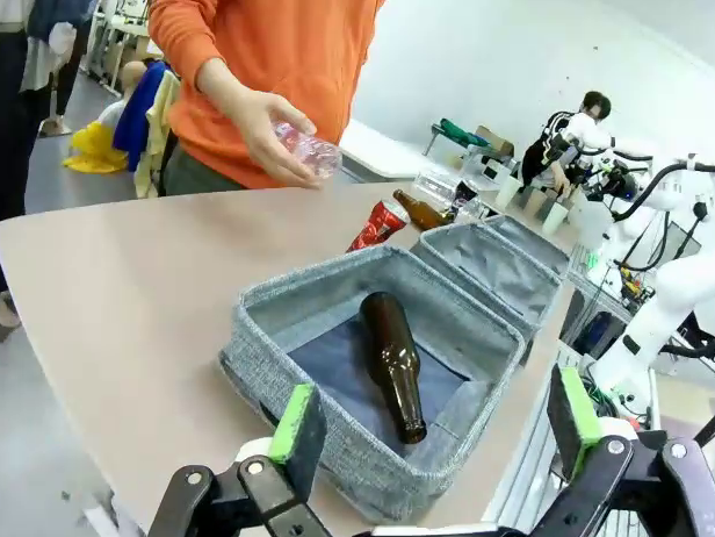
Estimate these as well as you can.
Of point (102,412) and point (33,83), the shallower in depth is point (102,412).
The z-distance from the camera to the Bottle basket at (257,359) is three hundred eleven millimetres.
Relative to the camera, point (555,284) sits at a depth of seven hundred thirty-eight millimetres.
